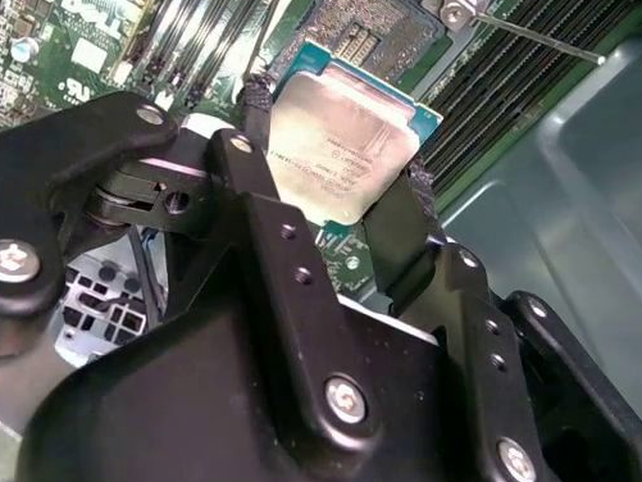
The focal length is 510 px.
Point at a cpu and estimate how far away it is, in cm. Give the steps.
Pixel: (342, 133)
Edges: (271, 105), (394, 179)
Size in the image = sqrt((394 - 271)^2 + (179 - 105)^2) = 144 px
Physical size ≈ 4.2 cm
Depth = focal length * physical size / size in the image = 510 * 4.2 / 144 = 14.9 cm
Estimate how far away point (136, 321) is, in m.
0.314
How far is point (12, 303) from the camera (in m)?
0.057
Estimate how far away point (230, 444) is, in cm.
5.7
